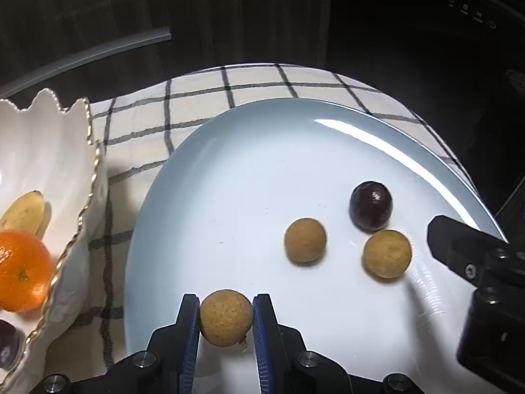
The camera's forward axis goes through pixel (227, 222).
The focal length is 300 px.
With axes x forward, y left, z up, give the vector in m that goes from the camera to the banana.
(0.177, 0.136, 0.011)
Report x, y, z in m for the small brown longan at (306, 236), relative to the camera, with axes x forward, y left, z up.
(0.153, -0.042, -0.005)
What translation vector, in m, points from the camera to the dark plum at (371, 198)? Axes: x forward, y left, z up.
(0.158, -0.084, 0.016)
